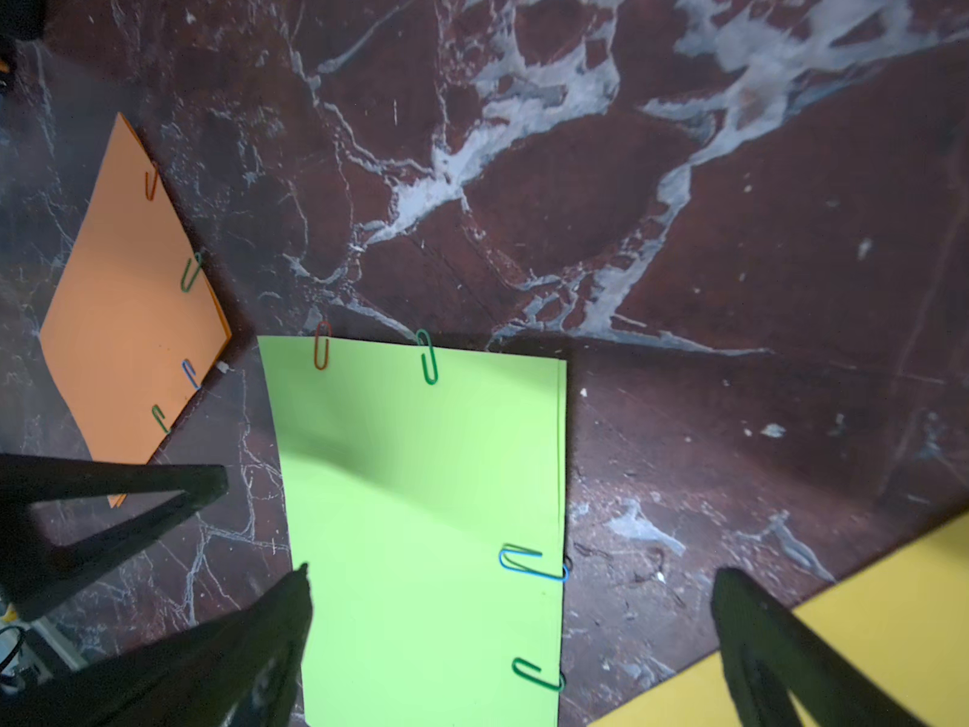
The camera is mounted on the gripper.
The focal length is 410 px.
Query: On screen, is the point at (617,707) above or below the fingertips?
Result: In the picture, the point at (617,707) is below the fingertips.
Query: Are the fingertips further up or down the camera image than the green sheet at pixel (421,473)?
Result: The fingertips are further down in the camera image.
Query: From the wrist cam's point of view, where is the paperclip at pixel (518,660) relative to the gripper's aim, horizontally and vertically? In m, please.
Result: Shift 0.003 m to the right and 0.091 m down.
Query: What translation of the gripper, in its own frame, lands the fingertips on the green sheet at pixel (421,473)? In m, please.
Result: Measured from the fingertips in the gripper's frame, the green sheet at pixel (421,473) lies 0.040 m to the left, 0.034 m down and 0.076 m forward.
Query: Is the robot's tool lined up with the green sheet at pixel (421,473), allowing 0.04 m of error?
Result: No.
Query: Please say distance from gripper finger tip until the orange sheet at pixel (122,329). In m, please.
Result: Distance is 0.313 m.
